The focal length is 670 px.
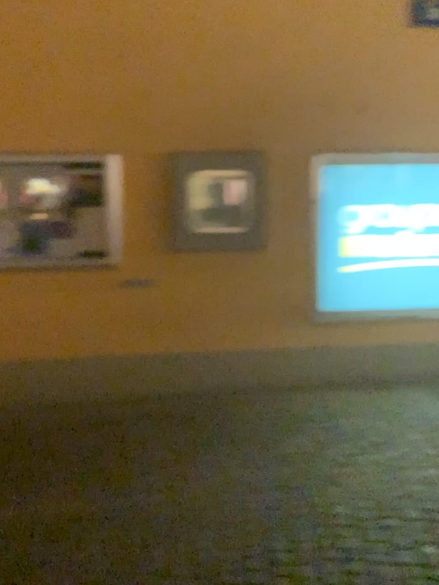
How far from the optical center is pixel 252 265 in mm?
4982

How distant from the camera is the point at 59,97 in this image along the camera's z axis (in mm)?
4544

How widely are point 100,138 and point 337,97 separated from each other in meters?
1.75

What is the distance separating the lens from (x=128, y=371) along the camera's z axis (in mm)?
4947

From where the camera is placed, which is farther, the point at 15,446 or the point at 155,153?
the point at 155,153

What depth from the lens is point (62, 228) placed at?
4.67 m

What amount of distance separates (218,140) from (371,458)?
238 cm

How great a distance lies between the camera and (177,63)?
15.3 ft

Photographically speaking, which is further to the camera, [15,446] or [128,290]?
[128,290]

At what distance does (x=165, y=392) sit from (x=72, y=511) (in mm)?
1672

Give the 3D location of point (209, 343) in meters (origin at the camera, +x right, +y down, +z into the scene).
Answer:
(-0.08, 0.38, 5.03)

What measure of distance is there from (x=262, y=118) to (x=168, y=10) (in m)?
1.01

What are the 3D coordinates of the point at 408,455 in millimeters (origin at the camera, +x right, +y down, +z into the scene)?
(1062, 914, 3898)

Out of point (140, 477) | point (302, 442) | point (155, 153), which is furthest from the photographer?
point (155, 153)

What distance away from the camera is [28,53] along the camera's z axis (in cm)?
446

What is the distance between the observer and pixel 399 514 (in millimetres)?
3244

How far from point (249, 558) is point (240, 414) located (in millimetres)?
1688

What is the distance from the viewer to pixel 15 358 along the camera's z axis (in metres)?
4.78

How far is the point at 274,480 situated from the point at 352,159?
2.49 m

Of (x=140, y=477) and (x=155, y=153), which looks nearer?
(x=140, y=477)

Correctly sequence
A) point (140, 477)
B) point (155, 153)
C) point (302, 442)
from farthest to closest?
point (155, 153) → point (302, 442) → point (140, 477)

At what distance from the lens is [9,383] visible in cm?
479

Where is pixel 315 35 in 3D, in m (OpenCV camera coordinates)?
(0.69, -1.86, 4.80)
